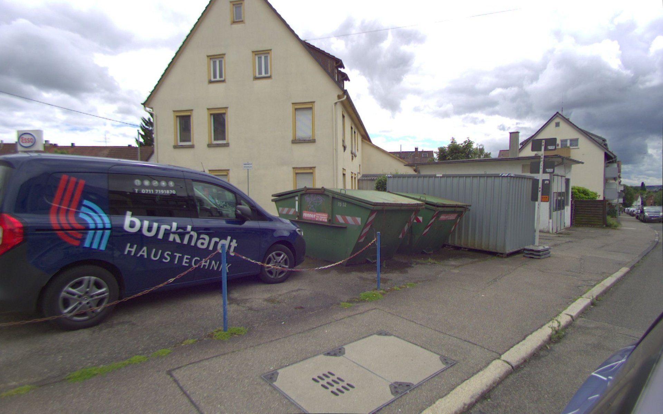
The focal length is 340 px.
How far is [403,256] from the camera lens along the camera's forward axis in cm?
820

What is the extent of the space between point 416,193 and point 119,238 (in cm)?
696

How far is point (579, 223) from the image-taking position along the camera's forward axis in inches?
970

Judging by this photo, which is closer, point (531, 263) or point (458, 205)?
point (531, 263)

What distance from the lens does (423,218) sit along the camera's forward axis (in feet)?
27.6

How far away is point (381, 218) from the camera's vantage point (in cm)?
689

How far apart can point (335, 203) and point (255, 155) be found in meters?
11.1

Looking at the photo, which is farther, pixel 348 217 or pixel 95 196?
pixel 348 217

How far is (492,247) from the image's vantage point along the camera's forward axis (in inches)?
366

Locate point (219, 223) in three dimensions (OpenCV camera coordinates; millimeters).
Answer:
(-1484, 269, 4710)

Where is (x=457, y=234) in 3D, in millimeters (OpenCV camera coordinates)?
(3797, 872, 10018)

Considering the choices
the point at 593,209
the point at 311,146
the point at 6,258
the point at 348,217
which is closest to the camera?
the point at 6,258

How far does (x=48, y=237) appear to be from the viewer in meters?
3.32

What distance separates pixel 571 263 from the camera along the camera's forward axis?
831 centimetres

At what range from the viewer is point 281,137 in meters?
17.2

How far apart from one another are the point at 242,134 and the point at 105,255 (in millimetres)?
14505

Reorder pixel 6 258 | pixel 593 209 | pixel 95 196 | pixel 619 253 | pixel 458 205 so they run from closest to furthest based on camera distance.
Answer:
pixel 6 258, pixel 95 196, pixel 458 205, pixel 619 253, pixel 593 209

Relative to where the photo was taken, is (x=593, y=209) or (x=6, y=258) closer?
(x=6, y=258)

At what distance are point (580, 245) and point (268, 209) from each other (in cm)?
1171

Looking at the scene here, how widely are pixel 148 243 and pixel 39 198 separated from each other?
1.10 m

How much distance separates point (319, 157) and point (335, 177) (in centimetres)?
124

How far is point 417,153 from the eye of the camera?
72957mm

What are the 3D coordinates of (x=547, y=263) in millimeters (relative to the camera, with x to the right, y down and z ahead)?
(5177, 1372, 8050)
